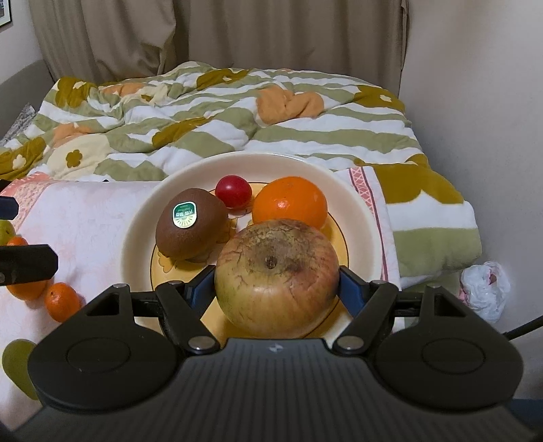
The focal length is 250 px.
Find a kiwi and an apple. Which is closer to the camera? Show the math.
Kiwi: pixel (192, 223), depth ≈ 17.6 cm
Apple: pixel (277, 272), depth ≈ 11.1 cm
Compare the depths: 11.1 < 17.6
Closer: apple
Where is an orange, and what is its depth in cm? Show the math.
Position in the image: (290, 202)
Endpoints: (254, 198), (327, 205)
Span in the image = √((327 - 254)² + (205 - 198)²) = 73 px
Physical span ≈ 5.7 cm
Depth = focal length × physical span / span in the image = 250 × 5.7 / 73 = 19.5 cm
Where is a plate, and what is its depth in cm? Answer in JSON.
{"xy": [143, 218], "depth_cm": 20.0}
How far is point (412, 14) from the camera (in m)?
0.723
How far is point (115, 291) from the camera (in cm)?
7.7
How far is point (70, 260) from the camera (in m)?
0.199
